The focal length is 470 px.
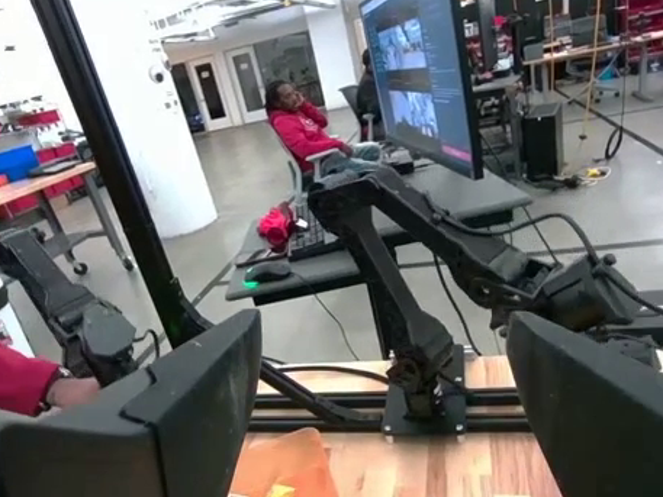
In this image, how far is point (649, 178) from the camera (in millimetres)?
3572

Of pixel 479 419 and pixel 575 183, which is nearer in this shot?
pixel 479 419

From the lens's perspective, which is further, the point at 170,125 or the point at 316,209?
the point at 170,125

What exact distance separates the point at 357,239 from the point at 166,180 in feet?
13.139

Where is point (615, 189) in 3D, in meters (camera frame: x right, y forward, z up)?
(2.168, 3.534, 0.453)

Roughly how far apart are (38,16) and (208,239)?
3.732 m

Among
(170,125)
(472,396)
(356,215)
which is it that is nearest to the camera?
(356,215)

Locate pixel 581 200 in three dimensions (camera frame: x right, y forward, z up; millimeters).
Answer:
(1864, 3472, 357)

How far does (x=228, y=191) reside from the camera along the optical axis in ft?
17.165

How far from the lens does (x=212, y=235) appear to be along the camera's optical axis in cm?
433.0

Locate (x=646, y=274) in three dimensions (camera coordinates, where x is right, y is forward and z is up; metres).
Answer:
(1.660, 2.437, -0.138)

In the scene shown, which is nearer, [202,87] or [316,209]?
[316,209]

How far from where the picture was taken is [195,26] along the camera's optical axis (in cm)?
516.3

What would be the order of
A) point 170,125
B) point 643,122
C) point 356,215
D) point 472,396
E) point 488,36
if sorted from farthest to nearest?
point 643,122
point 170,125
point 488,36
point 472,396
point 356,215

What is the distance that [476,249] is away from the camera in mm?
549

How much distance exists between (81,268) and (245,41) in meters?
3.074

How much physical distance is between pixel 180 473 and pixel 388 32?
1.279 meters

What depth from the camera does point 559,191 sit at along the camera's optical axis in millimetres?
3701

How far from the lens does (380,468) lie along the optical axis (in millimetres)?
680

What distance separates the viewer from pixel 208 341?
0.087m

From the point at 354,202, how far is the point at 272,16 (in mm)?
5460

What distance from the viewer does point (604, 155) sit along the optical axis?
4.125 metres

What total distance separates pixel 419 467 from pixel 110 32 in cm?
430.0
